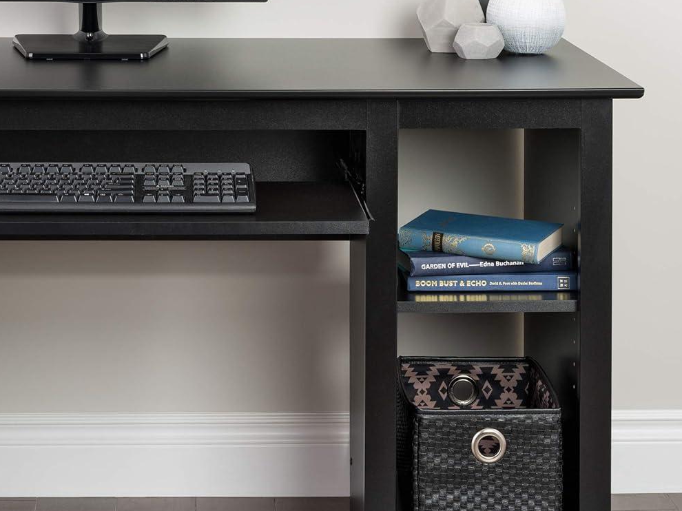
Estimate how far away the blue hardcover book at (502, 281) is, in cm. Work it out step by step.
Edges: (406, 286), (577, 281)
True size ≈ 29.8 cm
Size in pixels = sqrt((577 - 406)^2 + (286 - 281)^2) = 171 px
Focal length ≈ 1270 px
Distance from the camera = focal length * true size / size in pixels = 1270 * 29.8 / 171 = 221.3 cm
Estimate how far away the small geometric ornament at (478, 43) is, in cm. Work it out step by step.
Edges: (452, 43), (504, 43)
True size ≈ 9.9 cm
Size in pixels = 504 - 452 = 52 px
Distance from the camera = focal length * true size / size in pixels = 1270 * 9.9 / 52 = 241.8 cm
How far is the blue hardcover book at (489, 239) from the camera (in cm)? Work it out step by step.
Edges: (397, 230), (560, 244)
True size ≈ 29.1 cm
Size in pixels = sqrt((560 - 397)^2 + (244 - 230)^2) = 164 px
Distance from the camera = focal length * true size / size in pixels = 1270 * 29.1 / 164 = 225.3 cm
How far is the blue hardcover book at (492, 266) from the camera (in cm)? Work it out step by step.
Edges: (399, 263), (575, 260)
True size ≈ 30.8 cm
Size in pixels = sqrt((575 - 399)^2 + (263 - 260)^2) = 176 px
Distance from the camera = focal length * true size / size in pixels = 1270 * 30.8 / 176 = 222.2 cm
